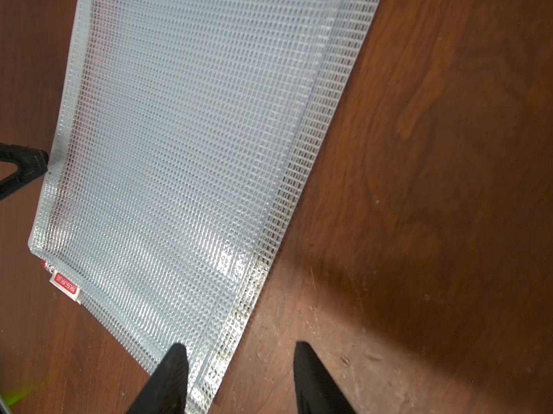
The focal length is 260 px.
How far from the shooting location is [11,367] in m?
0.256

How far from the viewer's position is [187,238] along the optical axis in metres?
0.154

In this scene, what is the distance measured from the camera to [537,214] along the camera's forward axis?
10.2cm

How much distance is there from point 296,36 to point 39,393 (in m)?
0.367

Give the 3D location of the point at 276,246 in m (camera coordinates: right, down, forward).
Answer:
(-0.001, 0.019, 0.135)

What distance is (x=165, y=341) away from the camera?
0.163m

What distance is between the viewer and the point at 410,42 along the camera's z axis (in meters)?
0.115

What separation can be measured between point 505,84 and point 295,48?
83mm

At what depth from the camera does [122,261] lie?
0.176 metres

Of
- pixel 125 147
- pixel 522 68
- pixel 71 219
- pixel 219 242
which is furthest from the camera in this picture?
pixel 71 219

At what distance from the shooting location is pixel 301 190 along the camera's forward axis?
129 millimetres

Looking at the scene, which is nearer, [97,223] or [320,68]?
[320,68]

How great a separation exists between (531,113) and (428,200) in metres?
0.041

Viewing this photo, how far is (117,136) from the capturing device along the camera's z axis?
0.174 meters

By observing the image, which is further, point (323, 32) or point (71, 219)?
point (71, 219)

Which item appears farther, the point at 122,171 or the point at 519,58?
the point at 122,171

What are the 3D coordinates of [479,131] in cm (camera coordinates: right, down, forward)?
(7.5, -2.6, 10.7)

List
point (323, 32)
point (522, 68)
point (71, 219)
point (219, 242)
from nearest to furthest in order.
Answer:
point (522, 68) < point (323, 32) < point (219, 242) < point (71, 219)

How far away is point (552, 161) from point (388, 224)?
0.053 meters

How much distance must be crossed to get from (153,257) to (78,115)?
12.7 centimetres

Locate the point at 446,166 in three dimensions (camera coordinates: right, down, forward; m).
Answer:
(0.065, -0.015, 0.111)

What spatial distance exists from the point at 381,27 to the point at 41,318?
341 mm

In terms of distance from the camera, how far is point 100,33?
0.179 meters
